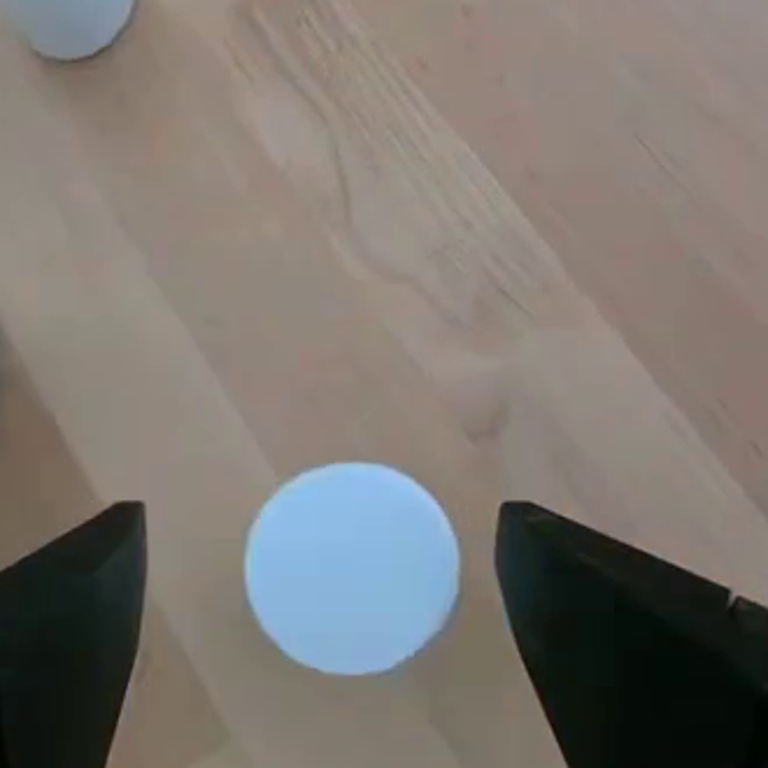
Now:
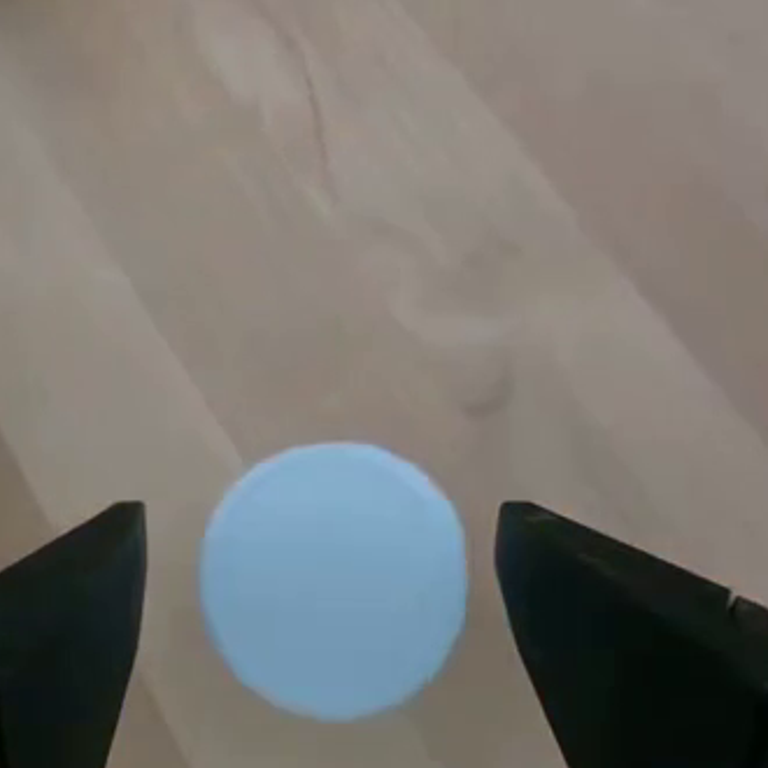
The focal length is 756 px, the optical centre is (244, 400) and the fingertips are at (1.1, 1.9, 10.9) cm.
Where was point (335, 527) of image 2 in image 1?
[355, 531]
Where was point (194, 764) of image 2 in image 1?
[232, 729]
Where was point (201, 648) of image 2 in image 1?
[244, 627]
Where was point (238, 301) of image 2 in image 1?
[273, 339]
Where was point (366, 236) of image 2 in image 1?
[383, 284]
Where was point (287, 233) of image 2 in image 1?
[315, 281]
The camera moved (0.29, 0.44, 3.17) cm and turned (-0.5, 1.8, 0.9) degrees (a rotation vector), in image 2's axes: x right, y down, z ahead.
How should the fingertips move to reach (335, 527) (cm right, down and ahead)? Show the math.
In image 1: (355, 531)
Lens distortion: small
Corrected for the turn = (355, 531) rotated by (0.5, -1.8, -0.9) degrees = (333, 522)
Disparity in y = 522 − 527 = -5 px, too small to triangulate
Depth by eye ≈ 11.5 cm
Right of the camera = (x − centre x) × depth / focal length = (335 − 244) × 11.5 / 756 = 1.4 cm
Down from the camera = (y − centre y) × depth / focal length = (527 − 400) × 11.5 / 756 = 1.9 cm
Offset = (right, down, depth) − fingertips = (1.4, 1.9, 11.5) − (1.1, 1.9, 10.9) = (0.3, 0.0, 0.6) cm
If I closed now, would that point be between the fingertips? maybe
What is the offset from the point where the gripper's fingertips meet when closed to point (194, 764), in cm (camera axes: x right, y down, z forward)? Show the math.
In image 1: (232, 729)
Lens distortion: small
Corrected for the turn = (232, 729) rotated by (0.5, -1.8, -0.9) degrees = (213, 722)
Disparity in y = 722 − 764 = -42 px
Pixels from centre = 722 − 400 = 322 px
Depth = (focal length × move down − pixels from centre × move ahead) / disparity = (756 × 0.44 − 322 × 3.17) / (-42) = (332.64 − 1020.74) / (-42) = -688.1 / (-42) = 16.4 cm
Right of the camera = (x − centre x) × depth / focal length = (194 − 244) × 16.4 / 756 = -1.1 cm
Down from the camera = (y − centre y) × depth / focal length = (764 − 400) × 16.4 / 756 = 7.9 cm
Offset = (right, down, depth) − fingertips = (-1.1, 7.9, 16.4) − (1.1, 1.9, 10.9) = (-2.2, 6.0, 5.5) cm
If I closed now, would that point be between the fingertips? no
